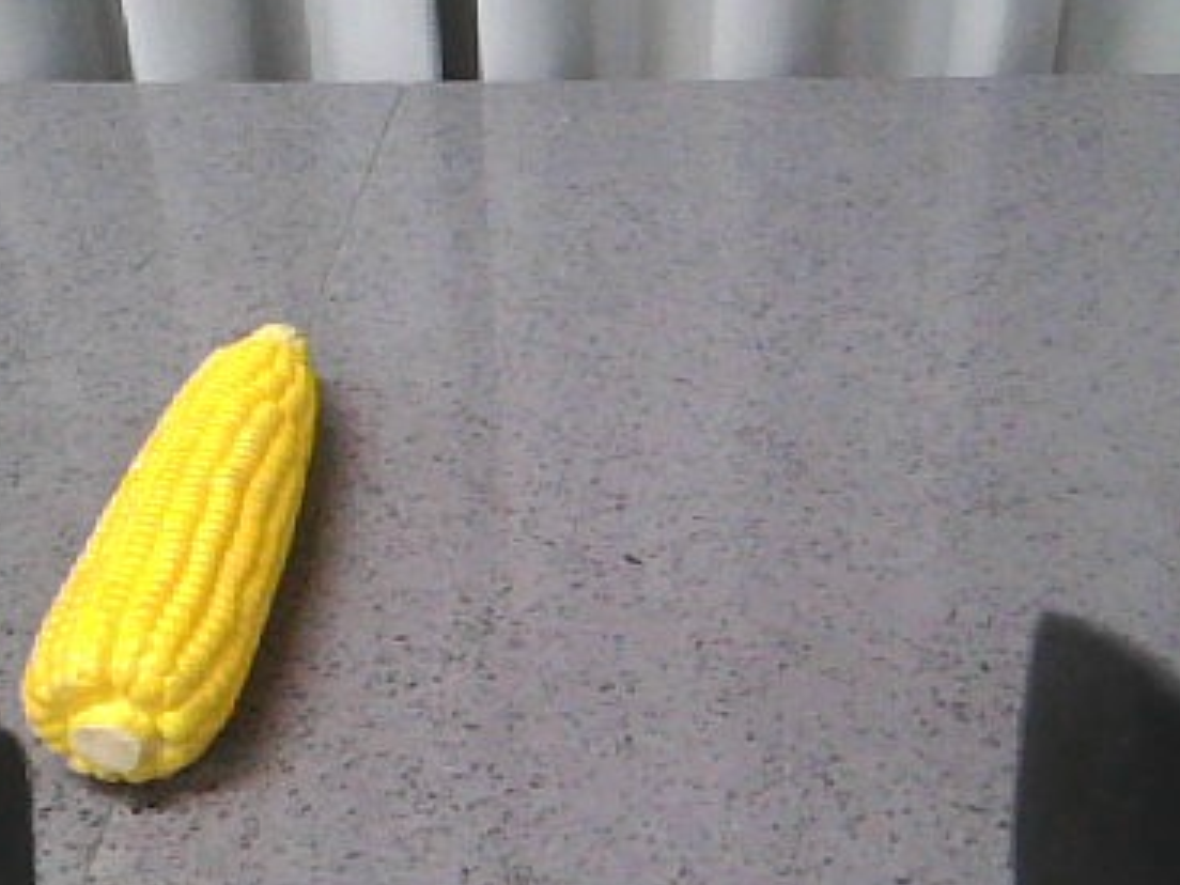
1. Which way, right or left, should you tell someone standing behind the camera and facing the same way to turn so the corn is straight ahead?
left
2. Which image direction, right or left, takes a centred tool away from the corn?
right
